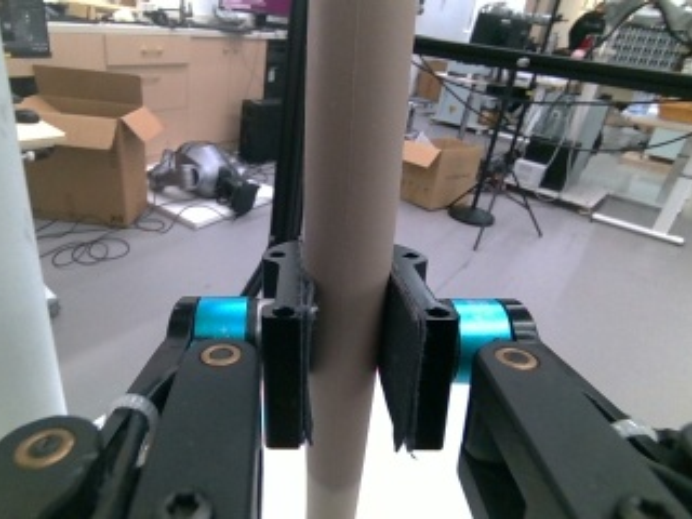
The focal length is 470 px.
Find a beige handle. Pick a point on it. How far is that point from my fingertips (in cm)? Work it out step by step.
Where the fingertips would meet: pixel (334, 290), depth: about 11.4 cm
Beige handle: pixel (353, 217), depth: about 8.5 cm
Ahead = object depth - fingertip depth = 8.5 - 11.4 = -2.9 cm
Right of the fingertips: about 0.1 cm
Down from the fingertips: about -1.5 cm
Straight-line distance = sqrt(ahead^2 + right^2 + down^2) = sqrt((-2.9)^2 + 0.1^2 + (-1.5)^2) = 3.3 cm
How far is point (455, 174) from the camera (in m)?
2.840
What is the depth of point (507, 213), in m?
2.968
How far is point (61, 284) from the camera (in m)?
1.778
